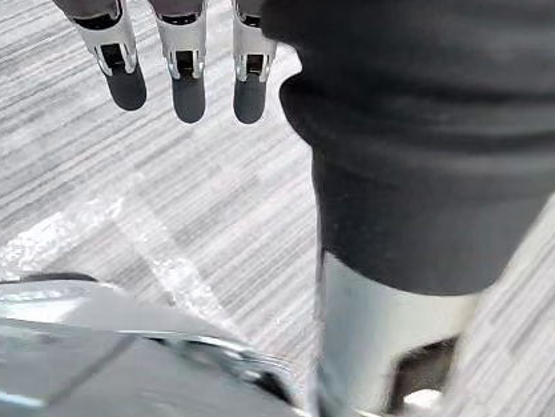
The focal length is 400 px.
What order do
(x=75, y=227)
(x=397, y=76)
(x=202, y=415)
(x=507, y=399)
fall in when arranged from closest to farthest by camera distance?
(x=397, y=76)
(x=202, y=415)
(x=75, y=227)
(x=507, y=399)

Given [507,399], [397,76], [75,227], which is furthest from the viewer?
[507,399]

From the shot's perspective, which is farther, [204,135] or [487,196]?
[204,135]

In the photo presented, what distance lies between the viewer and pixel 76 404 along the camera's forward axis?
4.19 inches

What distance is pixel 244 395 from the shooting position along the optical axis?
0.133 metres

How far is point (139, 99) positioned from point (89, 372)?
0.381 feet

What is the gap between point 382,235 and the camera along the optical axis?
67 millimetres

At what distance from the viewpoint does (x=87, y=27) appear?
0.409 feet

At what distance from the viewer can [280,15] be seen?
64 millimetres

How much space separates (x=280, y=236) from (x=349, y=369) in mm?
534

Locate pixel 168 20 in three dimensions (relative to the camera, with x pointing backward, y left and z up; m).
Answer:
(-0.137, 0.038, 0.065)

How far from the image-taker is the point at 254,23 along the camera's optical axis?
142 millimetres

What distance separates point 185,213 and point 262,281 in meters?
0.152

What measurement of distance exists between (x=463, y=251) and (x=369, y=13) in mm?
37

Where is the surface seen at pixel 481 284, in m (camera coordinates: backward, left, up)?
(-0.070, -0.033, -0.012)

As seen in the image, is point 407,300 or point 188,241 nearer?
point 407,300

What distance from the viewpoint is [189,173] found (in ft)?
1.881

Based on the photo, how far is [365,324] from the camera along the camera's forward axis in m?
0.076

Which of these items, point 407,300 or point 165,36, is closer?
point 407,300

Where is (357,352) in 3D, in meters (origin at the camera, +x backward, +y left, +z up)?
(-0.080, -0.015, -0.028)

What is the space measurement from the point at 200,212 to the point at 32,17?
1.144 ft

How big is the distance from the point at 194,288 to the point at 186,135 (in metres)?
0.223

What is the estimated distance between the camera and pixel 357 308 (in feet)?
0.250
